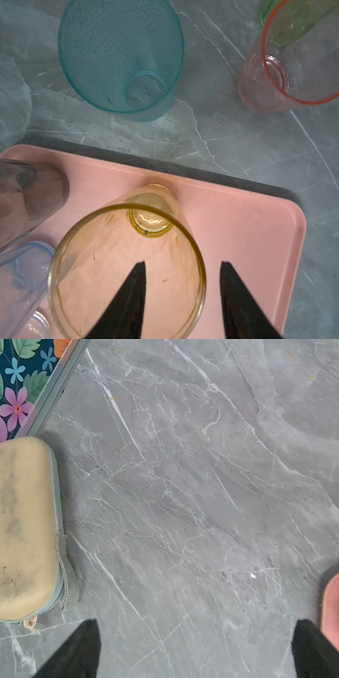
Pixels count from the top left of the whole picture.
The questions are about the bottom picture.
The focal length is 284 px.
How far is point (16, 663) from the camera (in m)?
0.274
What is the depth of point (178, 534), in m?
0.317
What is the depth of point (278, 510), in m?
0.322
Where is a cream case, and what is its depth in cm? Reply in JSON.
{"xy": [19, 526], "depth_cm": 27.9}
